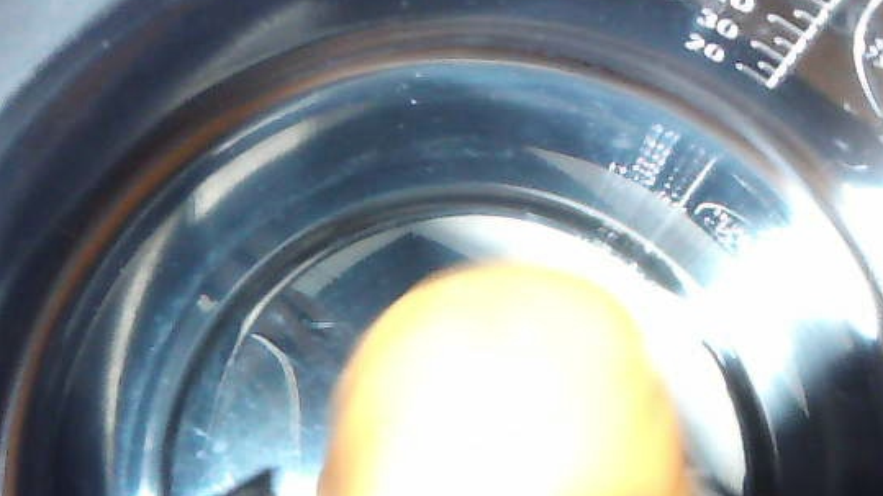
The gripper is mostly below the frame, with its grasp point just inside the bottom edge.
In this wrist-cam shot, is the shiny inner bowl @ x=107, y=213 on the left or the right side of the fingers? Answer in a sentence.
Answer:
Measured against the claw, the shiny inner bowl @ x=107, y=213 lies left.
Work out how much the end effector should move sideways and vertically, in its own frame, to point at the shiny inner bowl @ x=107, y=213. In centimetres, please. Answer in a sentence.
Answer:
To center the shiny inner bowl @ x=107, y=213 on the tool axis, the gripper moves 7.1 centimetres to the left and 4.4 centimetres up.
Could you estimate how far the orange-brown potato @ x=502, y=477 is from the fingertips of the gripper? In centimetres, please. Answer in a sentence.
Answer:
The distance from the fingertips to the orange-brown potato @ x=502, y=477 is 3.9 centimetres.
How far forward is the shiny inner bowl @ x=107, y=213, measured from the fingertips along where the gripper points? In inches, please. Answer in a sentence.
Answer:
The forward distance from the fingertips along the approach axis to the shiny inner bowl @ x=107, y=213 is 1.0 inches.
